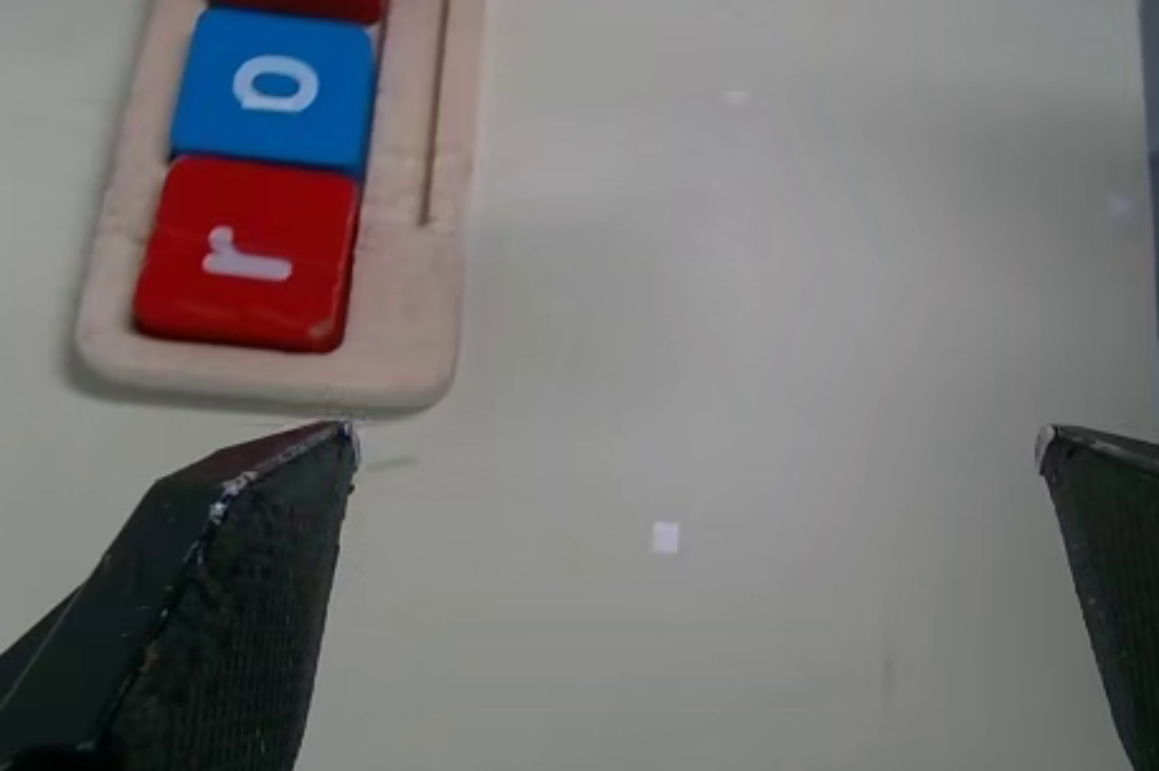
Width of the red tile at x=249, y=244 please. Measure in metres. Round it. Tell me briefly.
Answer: About 0.03 m.
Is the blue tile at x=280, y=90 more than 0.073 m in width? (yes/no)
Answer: No
